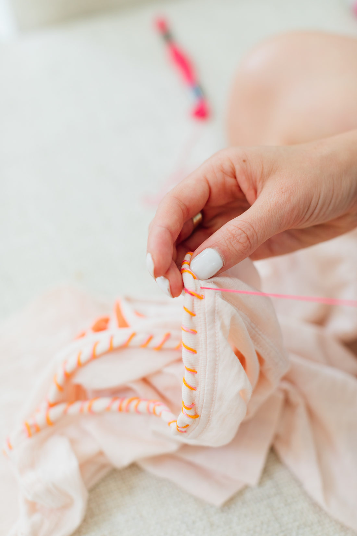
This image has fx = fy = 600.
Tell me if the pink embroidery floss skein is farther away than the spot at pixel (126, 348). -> Yes.
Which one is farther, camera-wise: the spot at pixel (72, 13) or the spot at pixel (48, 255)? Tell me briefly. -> The farther one is the spot at pixel (72, 13).
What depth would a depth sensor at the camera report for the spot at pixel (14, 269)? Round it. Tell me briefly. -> Roughly 0.50 meters.
